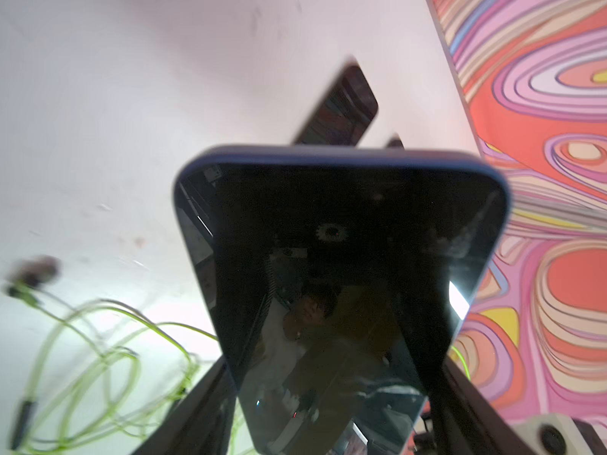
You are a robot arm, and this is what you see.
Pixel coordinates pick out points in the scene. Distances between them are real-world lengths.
As the crow flies, the spot at (323, 77) to the spot at (586, 415) is eighty-seven centimetres.
A string stretched from the spot at (117, 170) to the spot at (91, 370) would measure sixteen centimetres.
Along the optical axis, the spot at (522, 79) is offset behind the spot at (91, 370) by seventeen centimetres.
The straight-line distance between the spot at (522, 79) and the spot at (95, 360) is sixty-seven centimetres.
The spot at (154, 376) has a depth from the camera of twenty-six centimetres.
The spot at (323, 77) lies at roughly twenty-seven centimetres from the camera.
Along the optical axis, the spot at (586, 415) is offset behind the spot at (117, 170) by thirty-two centimetres.
The depth of the spot at (95, 360) is twenty-three centimetres.
